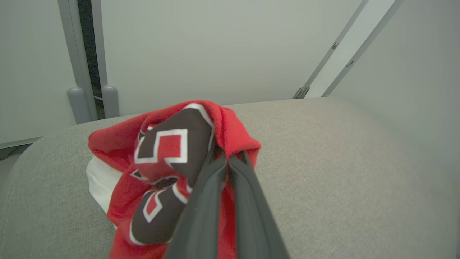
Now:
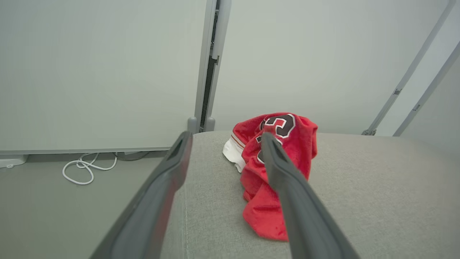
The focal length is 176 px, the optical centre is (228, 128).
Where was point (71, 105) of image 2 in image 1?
out of view
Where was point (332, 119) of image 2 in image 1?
[271, 77]
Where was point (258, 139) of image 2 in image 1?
[136, 174]
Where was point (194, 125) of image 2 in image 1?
[81, 99]
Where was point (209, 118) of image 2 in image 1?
[106, 88]
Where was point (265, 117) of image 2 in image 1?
[143, 123]
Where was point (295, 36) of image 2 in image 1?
out of view
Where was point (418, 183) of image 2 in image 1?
[361, 165]
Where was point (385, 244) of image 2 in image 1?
out of view
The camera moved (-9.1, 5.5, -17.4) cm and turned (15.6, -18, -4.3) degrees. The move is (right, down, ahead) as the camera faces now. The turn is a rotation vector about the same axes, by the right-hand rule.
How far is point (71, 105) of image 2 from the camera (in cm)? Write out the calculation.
Match in image 1: out of view, so can't triangulate
Estimated depth ≈ 58.7 cm
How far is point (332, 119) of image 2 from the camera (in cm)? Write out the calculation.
Match in image 1: (271, 77)
Lens distortion: small
With the camera's turn undone = (271, 77) rotated by (-15.6, 18, 4.3) degrees = (336, 129)
Parallax in y = 129 − 119 = 10 px
Pixels from centre = 129 − 128 = 1 px
Depth = (focal length × move down − pixels from centre × move ahead) / parallax = (176 × 5.5 − 1 × (-17.4)) / 10 = (968 − (-17.4)) / 10 = 985.4 / 10 = 98.5 cm
